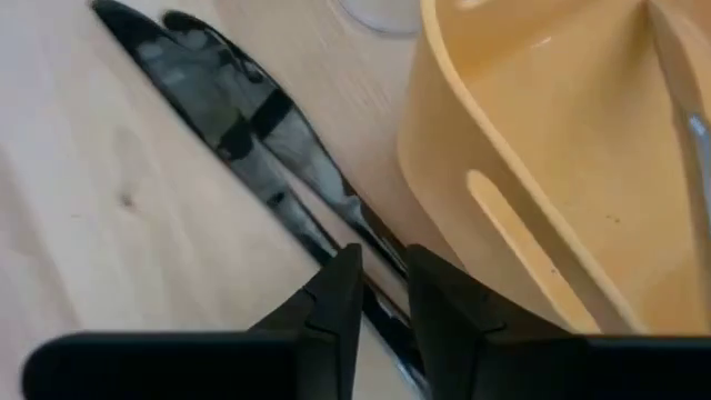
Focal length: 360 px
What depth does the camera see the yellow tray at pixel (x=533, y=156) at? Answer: 6.2 inches.
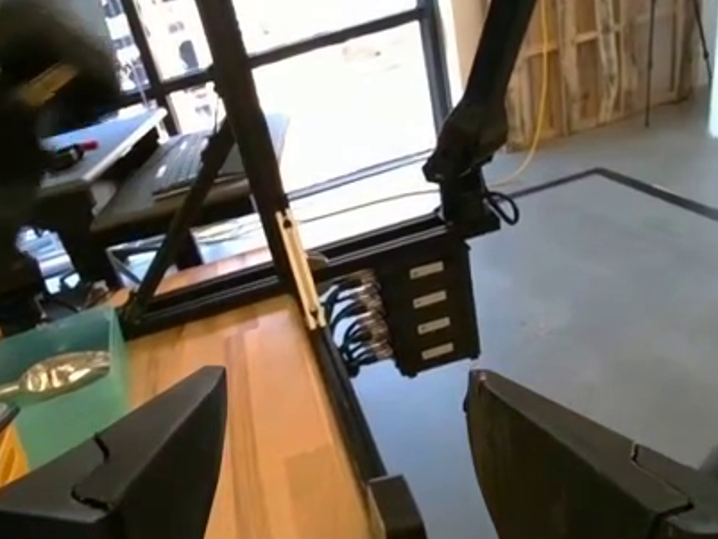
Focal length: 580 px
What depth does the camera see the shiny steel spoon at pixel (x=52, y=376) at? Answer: 24.6 inches.
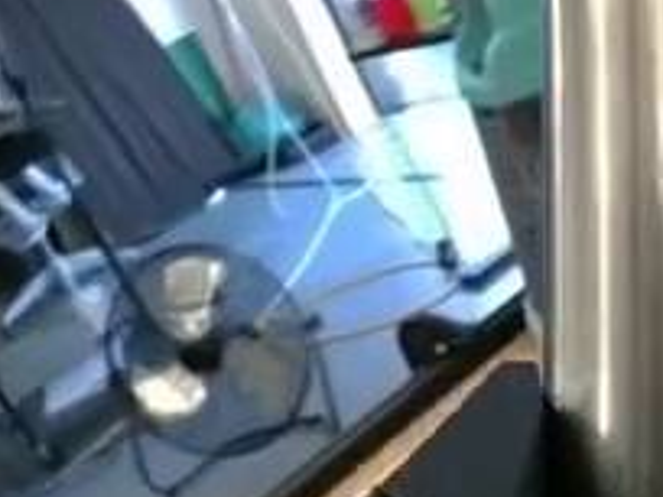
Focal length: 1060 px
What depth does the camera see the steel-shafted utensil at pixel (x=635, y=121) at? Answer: 3.4 inches.
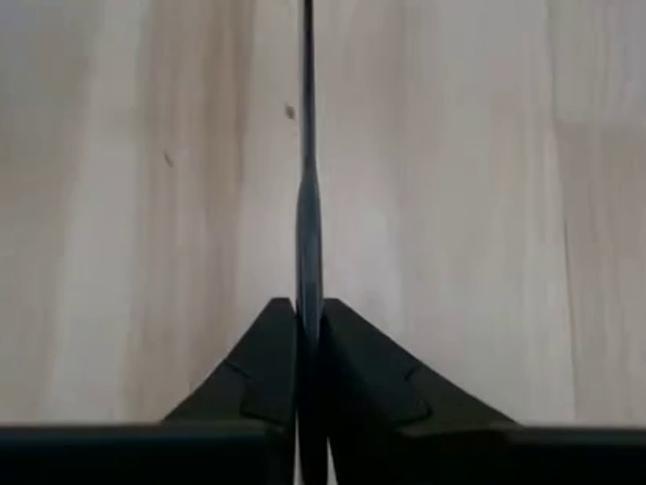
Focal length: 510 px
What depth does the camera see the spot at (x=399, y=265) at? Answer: 5.6 inches.
